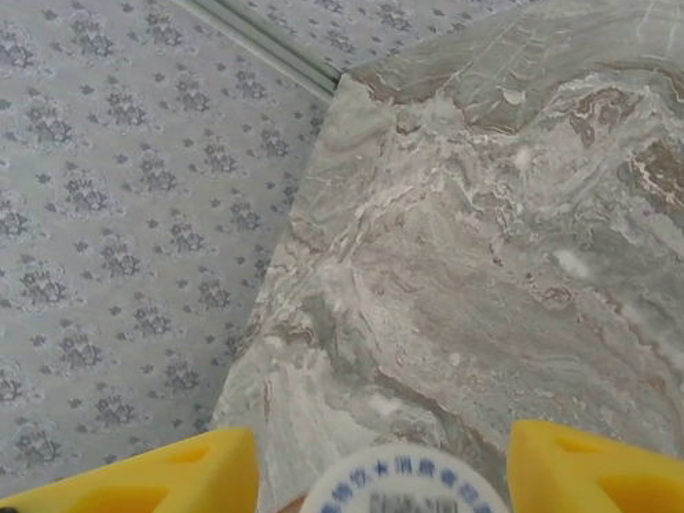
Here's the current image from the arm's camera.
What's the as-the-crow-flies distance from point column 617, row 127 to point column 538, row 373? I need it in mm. 183 mm
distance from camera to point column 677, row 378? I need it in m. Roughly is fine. 0.28 m
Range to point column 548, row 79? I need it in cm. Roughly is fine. 44 cm
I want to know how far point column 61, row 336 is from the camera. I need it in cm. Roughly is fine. 64 cm
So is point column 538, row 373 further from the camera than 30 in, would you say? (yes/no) no
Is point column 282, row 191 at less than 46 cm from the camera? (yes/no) no
